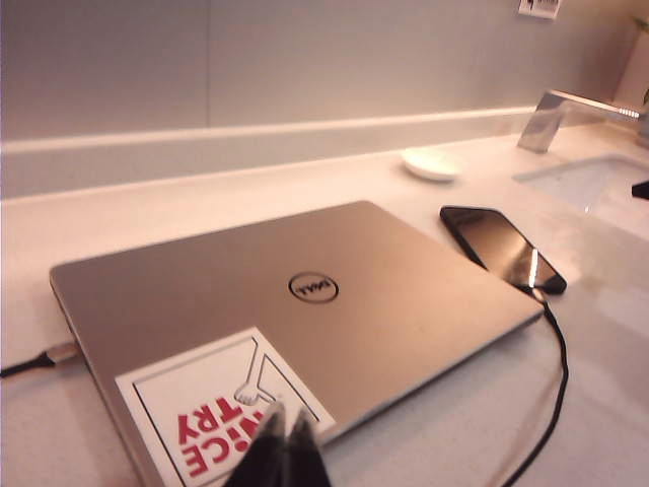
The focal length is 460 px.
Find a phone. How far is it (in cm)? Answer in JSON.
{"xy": [488, 237], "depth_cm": 51.3}
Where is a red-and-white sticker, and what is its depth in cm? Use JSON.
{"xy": [197, 403], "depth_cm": 25.6}
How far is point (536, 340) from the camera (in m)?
0.381
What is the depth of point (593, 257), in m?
0.531
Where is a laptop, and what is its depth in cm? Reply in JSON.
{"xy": [328, 311], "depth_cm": 34.2}
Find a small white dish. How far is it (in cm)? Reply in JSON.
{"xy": [429, 162], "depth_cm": 72.2}
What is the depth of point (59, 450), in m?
0.243
